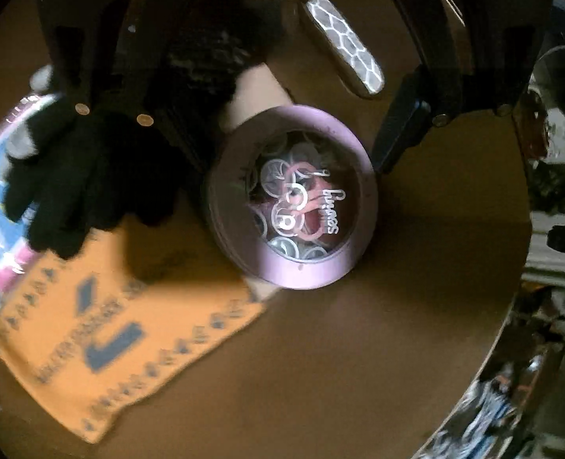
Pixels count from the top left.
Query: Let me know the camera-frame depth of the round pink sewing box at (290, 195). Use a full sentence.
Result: The camera is separated from the round pink sewing box at (290, 195) by 13.5cm.
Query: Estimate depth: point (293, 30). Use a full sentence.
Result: From the viewpoint of this photo, point (293, 30) is 12.9cm away.
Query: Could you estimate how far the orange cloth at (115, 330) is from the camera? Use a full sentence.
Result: The estimated depth of the orange cloth at (115, 330) from the camera is 12.9cm.
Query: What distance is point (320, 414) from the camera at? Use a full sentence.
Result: The estimated depth of point (320, 414) from the camera is 8.3cm.
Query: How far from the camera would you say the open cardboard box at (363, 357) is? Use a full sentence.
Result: The estimated depth of the open cardboard box at (363, 357) from the camera is 9.9cm.
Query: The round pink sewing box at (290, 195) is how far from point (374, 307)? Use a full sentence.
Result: The estimated distance from the round pink sewing box at (290, 195) to point (374, 307) is 7.7cm.
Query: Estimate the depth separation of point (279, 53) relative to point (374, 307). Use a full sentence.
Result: How much farther point (279, 53) is than point (374, 307) from the camera: 3.4cm.
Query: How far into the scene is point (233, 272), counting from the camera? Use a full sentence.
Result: Point (233, 272) appears at a camera distance of 16.2cm.
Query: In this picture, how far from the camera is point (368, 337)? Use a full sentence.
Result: The z-distance from the camera to point (368, 337) is 10.6cm.
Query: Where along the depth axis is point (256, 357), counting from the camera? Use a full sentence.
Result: The z-distance from the camera to point (256, 357) is 13.7cm.
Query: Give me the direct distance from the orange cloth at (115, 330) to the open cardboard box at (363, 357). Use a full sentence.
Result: Going straight from the orange cloth at (115, 330) to the open cardboard box at (363, 357) covers 15.7cm.
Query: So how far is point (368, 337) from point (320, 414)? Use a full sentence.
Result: The distance of point (368, 337) from point (320, 414) is about 4.5cm.
